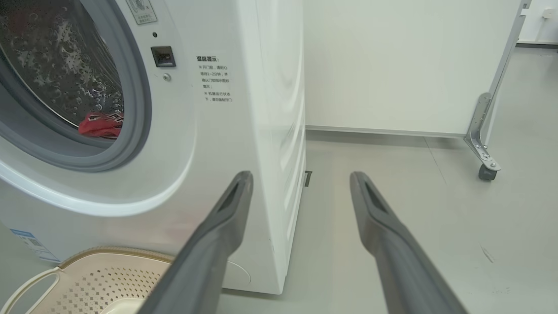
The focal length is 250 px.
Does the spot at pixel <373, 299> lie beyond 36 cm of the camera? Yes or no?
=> yes
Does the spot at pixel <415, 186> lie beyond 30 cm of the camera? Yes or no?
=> yes
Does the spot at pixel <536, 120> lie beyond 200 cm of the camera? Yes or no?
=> no
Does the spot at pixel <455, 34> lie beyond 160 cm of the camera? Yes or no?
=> no
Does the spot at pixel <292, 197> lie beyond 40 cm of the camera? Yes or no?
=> yes
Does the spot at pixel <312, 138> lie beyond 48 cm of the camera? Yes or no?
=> yes
